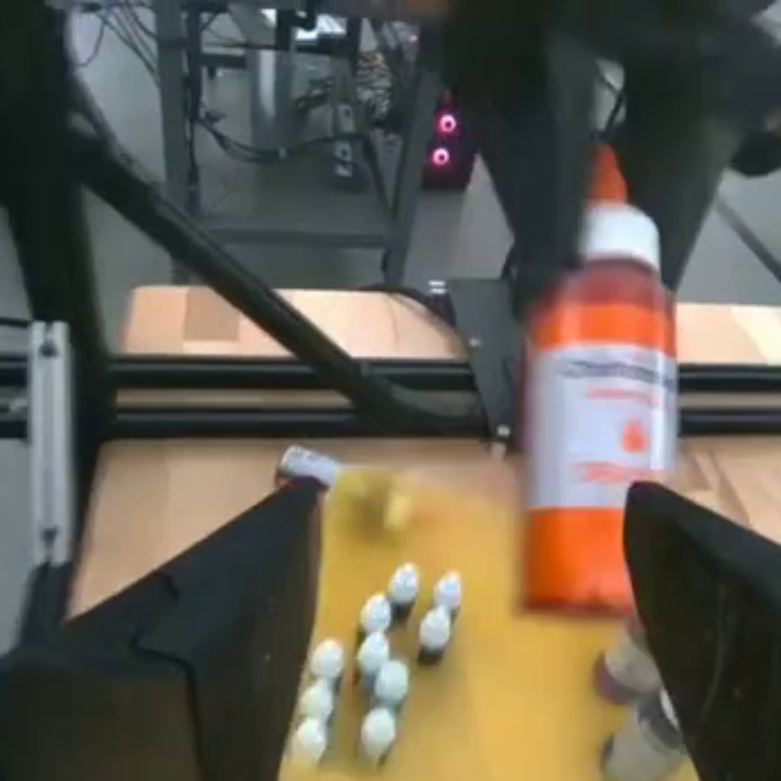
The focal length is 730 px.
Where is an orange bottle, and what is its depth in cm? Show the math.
Position in the image: (599, 441)
Endpoints: (527, 379), (676, 379)
Apparent size = 676 - 527 = 149 px
Physical size ≈ 3.3 cm
Depth = focal length * physical size / apparent size = 730 * 3.3 / 149 = 16.2 cm
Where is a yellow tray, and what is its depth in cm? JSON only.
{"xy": [504, 725], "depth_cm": 42.6}
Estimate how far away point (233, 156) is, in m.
2.162
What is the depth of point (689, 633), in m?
0.086
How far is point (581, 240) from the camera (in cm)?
17.4
